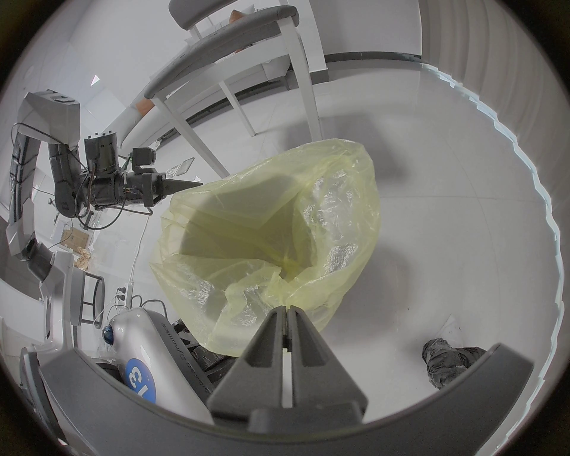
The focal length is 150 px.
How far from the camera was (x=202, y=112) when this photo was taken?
1.24 meters

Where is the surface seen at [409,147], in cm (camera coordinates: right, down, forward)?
(44.2, -28.7, 40.9)

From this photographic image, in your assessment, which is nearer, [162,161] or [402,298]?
[402,298]

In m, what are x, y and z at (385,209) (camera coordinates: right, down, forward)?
(0.269, -0.050, 0.364)

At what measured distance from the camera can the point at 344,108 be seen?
0.60 meters

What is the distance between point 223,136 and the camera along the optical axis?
33.60 inches

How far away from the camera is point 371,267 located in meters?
0.32

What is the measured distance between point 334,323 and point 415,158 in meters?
0.56

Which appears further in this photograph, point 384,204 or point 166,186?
point 384,204

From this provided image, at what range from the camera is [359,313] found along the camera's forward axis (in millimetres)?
295

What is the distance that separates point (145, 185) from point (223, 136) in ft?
2.87

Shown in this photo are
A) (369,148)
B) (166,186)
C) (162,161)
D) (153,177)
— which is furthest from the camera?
(162,161)

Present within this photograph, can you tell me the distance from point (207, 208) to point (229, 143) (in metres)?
0.77

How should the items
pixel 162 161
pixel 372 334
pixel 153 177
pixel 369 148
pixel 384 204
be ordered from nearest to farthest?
pixel 153 177
pixel 372 334
pixel 384 204
pixel 369 148
pixel 162 161

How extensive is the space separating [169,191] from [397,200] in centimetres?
52.2

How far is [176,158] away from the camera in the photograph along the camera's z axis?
3.278ft

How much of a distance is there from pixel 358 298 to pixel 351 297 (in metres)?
0.02

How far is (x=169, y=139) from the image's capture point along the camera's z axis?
4.627 ft

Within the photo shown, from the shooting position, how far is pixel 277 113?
76.1 cm

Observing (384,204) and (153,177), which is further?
(384,204)

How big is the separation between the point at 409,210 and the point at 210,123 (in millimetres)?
1511

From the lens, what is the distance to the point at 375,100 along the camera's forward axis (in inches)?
22.61

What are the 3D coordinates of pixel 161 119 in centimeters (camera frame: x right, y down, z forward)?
(-117.7, -104.3, 102.4)
